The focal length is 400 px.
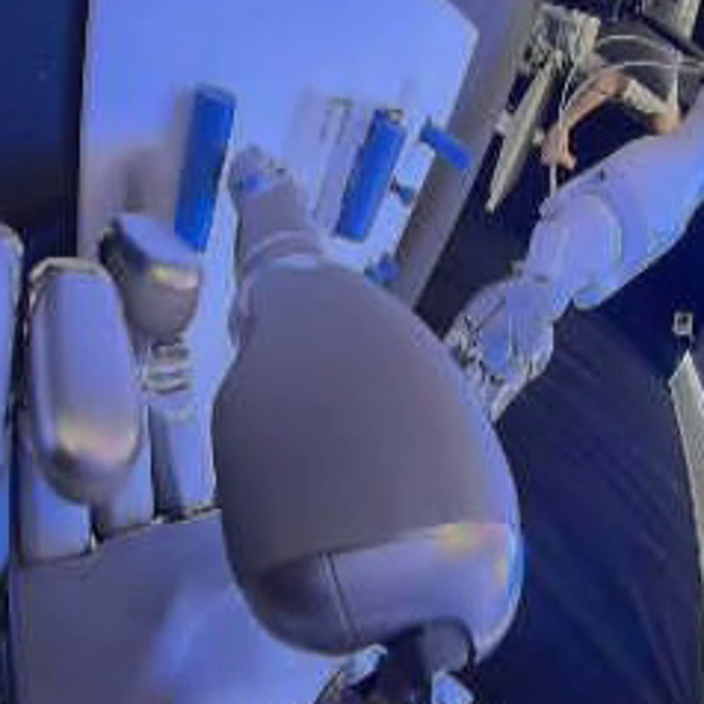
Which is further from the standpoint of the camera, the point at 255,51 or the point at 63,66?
the point at 255,51

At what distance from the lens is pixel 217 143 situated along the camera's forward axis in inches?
4.63

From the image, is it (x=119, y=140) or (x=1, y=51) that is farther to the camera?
(x=119, y=140)

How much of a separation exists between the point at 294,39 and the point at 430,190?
1.208 feet

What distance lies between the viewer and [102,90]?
0.282 ft

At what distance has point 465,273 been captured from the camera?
78.66 inches

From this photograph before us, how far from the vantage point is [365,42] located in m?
0.191

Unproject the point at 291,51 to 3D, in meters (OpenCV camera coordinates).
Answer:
(-0.020, -0.100, 0.147)

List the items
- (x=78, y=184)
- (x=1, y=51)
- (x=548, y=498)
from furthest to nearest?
(x=548, y=498), (x=78, y=184), (x=1, y=51)

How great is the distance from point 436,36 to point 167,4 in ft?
0.790

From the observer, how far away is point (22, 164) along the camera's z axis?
0.253ft

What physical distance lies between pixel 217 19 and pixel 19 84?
0.068 m

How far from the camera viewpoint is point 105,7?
7.3cm

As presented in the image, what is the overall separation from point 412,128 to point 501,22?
0.820 feet

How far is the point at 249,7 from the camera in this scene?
0.116m

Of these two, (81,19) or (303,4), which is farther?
(303,4)

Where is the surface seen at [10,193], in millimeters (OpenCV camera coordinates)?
(-93, -34, 78)

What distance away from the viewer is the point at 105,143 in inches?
3.78

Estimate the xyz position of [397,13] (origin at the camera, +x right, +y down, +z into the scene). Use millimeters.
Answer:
(38, -155, 205)

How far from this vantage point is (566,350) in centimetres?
204.1

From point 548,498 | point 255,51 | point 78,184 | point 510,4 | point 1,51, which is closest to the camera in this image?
point 1,51

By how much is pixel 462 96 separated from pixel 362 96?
0.245m

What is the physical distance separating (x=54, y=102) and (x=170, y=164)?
0.161 feet
